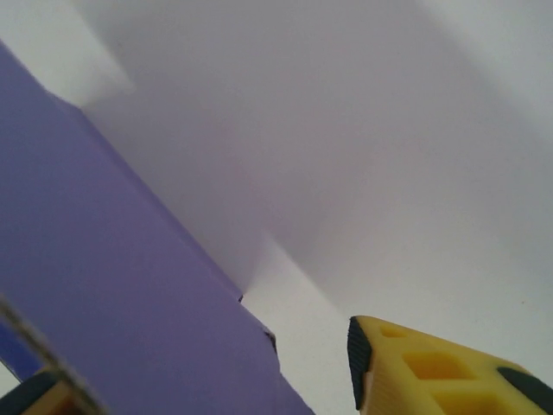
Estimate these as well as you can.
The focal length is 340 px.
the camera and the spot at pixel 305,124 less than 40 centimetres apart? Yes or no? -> Yes.
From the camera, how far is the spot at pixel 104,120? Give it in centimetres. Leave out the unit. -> 20.8
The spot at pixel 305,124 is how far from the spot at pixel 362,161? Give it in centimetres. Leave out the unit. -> 4.1
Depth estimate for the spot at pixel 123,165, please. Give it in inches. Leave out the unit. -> 8.1
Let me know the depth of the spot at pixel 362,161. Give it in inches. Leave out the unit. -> 7.9
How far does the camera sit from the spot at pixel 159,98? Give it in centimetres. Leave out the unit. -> 20.6
